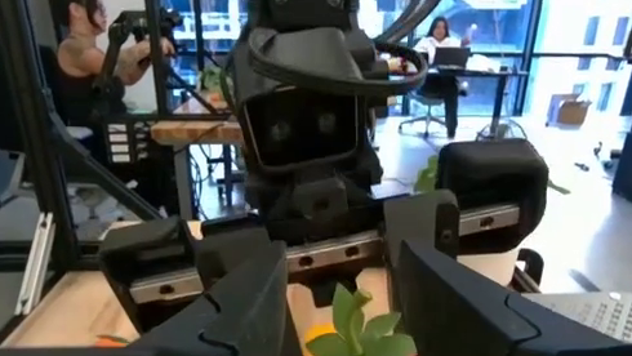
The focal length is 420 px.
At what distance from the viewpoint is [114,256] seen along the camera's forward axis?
0.539ft

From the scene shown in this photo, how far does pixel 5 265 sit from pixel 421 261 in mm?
822

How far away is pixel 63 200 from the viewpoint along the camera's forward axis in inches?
25.42

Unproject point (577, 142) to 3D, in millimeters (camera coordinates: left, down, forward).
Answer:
(-2632, -356, 4251)

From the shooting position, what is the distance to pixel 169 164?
1.790 metres

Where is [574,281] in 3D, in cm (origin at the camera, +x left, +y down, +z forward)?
(-133.8, 53.8, 215.9)

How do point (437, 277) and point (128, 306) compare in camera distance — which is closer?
point (437, 277)

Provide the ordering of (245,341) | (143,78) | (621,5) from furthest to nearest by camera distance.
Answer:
(621,5) → (143,78) → (245,341)

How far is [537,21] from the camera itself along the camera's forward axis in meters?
4.175

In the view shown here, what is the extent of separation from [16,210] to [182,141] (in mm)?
2009

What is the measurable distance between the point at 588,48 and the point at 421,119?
5.781ft

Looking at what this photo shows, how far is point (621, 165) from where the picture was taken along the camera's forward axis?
3.140 meters

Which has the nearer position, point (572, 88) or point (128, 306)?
point (128, 306)

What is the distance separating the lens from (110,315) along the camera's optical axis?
581 millimetres

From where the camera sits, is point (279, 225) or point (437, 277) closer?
point (437, 277)

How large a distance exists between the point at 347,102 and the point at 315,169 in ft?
0.103

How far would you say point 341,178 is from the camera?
180mm

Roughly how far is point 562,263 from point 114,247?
2658mm

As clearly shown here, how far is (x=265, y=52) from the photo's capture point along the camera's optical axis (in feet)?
0.542

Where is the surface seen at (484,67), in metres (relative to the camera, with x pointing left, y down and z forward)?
(-1.712, -1.120, 4.322)

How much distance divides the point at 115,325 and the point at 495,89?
4.489 m

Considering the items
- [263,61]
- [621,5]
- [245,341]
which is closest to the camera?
[245,341]

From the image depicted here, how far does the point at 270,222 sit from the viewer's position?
177mm
